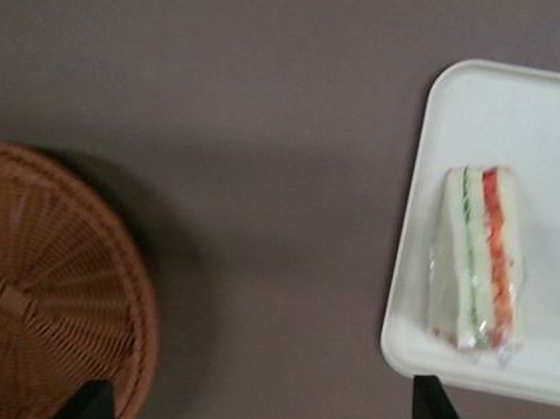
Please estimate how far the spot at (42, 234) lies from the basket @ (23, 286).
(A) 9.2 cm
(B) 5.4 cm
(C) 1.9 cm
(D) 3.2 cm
B
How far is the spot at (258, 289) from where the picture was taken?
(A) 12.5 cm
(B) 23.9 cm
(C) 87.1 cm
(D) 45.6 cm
D
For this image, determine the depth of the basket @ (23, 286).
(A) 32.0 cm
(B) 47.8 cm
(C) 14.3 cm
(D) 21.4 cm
B
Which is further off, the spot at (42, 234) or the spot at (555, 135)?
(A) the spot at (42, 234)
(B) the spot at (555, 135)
A
